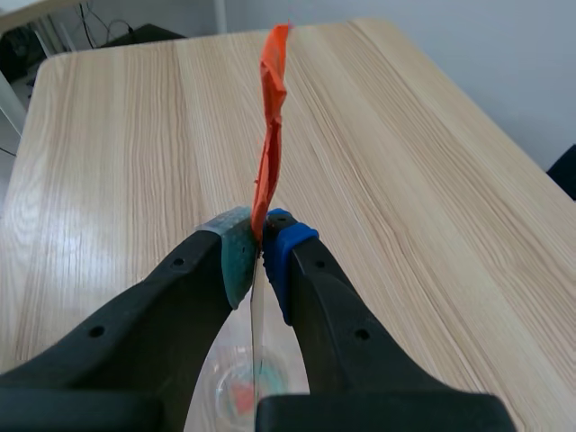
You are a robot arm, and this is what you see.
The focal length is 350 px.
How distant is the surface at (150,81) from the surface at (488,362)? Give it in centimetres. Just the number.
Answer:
54.5
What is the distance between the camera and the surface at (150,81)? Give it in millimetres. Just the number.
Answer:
521
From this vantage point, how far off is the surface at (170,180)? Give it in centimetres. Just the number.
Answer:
40.3
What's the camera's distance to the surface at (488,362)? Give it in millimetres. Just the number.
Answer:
291
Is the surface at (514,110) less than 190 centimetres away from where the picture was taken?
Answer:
yes
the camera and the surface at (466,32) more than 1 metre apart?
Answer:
no
